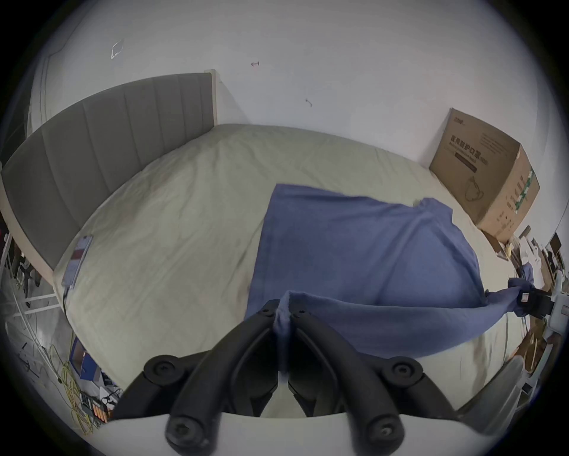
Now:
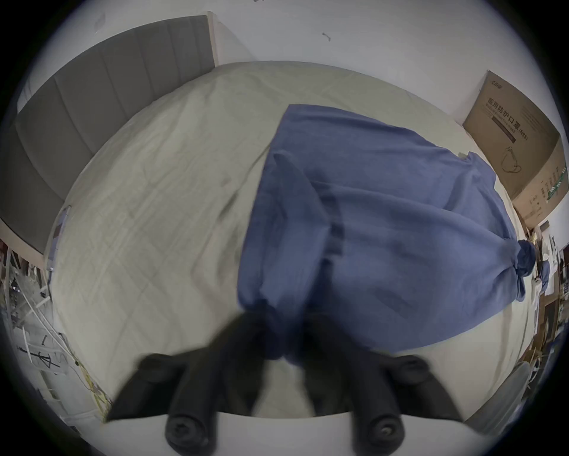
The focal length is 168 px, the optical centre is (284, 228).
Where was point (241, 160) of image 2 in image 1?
[246, 229]
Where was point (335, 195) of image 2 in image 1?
[304, 252]
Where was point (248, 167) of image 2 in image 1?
[252, 235]
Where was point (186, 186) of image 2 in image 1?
[211, 243]
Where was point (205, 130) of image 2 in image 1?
[218, 201]
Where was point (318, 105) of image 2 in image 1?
[297, 182]
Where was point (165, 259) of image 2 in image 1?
[201, 288]
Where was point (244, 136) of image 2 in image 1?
[247, 210]
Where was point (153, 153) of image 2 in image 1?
[177, 212]
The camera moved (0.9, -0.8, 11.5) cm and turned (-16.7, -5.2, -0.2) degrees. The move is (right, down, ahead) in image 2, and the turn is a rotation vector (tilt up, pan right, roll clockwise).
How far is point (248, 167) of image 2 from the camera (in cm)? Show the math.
Same point in image 1: (252, 235)
Lens distortion: small
Without the rotation = (252, 235) rotated by (16.7, 5.2, 0.2) degrees = (267, 185)
Parallax in x = 267 − 248 = 19 px
Pixels from centre = 267 − 284 = -17 px
Depth = (focal length × move right − pixels from centre × move ahead) / parallax = (168 × 0.9 − (-17) × 11.5) / 19 = (151.2 − (-195.5)) / 19 = 346.7 / 19 = 18.2 cm
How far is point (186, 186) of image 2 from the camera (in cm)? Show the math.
Same point in image 1: (211, 243)
Lens distortion: too large to triangulate
Depth by eye ≈ 16.3 cm
